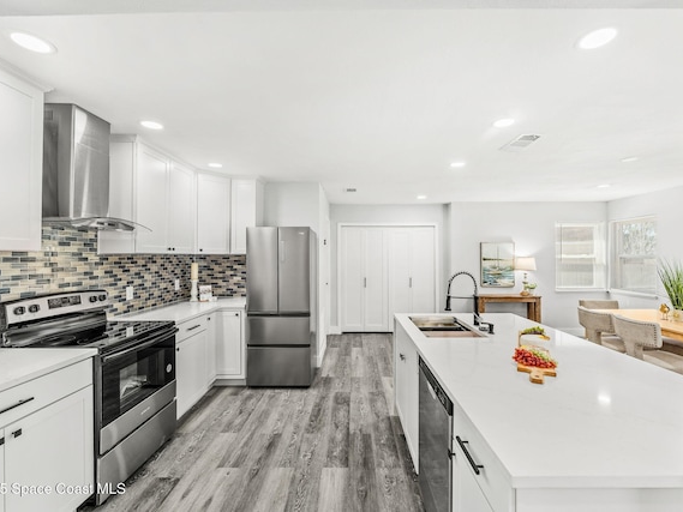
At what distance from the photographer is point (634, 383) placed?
4.68 ft

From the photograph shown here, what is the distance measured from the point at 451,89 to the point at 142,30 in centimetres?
157

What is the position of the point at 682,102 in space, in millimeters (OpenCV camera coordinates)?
(2152, -969, 2096)

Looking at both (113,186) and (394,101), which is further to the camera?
(113,186)

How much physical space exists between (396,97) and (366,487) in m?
2.41

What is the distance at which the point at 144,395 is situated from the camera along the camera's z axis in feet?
7.71

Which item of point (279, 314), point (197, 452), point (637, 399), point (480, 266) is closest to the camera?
point (637, 399)

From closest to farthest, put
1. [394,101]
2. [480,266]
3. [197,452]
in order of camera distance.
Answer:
[394,101]
[197,452]
[480,266]

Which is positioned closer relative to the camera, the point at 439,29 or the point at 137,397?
the point at 439,29

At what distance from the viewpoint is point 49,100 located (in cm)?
209

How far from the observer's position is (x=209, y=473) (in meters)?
2.27

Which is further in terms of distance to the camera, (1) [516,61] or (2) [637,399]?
(1) [516,61]

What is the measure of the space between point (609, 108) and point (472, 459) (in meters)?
2.36

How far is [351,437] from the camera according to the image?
269 centimetres

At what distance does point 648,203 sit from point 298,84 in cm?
581

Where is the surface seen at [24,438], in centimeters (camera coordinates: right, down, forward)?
(-140, 81, 152)

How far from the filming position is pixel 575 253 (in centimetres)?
598

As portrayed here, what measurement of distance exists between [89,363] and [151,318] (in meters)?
1.05

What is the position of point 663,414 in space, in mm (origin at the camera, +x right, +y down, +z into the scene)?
(1099, 541, 1136)

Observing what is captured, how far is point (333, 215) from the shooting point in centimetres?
629

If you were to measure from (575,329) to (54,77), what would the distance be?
734 cm

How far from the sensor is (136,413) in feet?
7.30

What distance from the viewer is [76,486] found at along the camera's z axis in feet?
5.93
